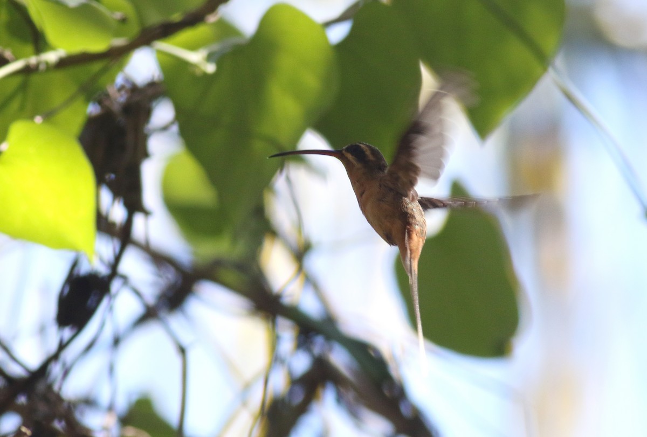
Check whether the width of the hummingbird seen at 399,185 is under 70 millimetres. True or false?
false
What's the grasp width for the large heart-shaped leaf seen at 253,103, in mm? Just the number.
80
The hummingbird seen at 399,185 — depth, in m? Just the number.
0.447
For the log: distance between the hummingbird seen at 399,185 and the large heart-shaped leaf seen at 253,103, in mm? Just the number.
97
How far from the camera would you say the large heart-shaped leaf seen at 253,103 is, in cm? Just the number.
50.2
